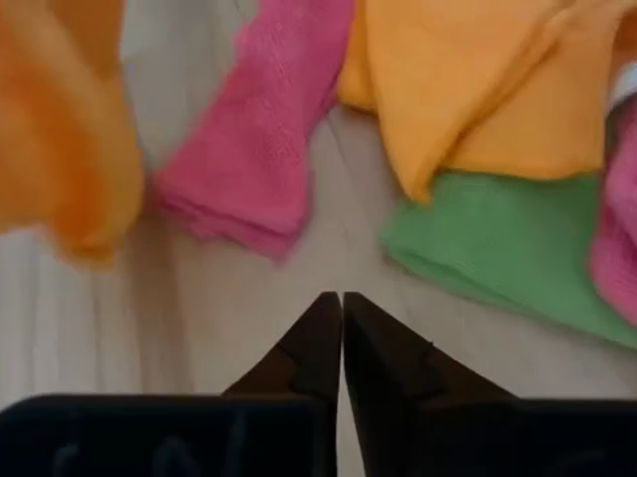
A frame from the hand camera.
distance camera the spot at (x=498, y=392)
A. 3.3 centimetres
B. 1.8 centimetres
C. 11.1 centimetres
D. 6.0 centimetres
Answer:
D
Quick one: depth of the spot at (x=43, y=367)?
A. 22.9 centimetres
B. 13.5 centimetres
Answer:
A
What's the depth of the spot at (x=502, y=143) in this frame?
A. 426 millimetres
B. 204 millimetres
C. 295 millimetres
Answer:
B
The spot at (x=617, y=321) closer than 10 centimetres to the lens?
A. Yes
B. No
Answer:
B
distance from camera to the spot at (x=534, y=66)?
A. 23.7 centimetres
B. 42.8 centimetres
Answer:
A
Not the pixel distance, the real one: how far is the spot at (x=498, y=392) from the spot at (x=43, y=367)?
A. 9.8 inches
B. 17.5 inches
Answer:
A
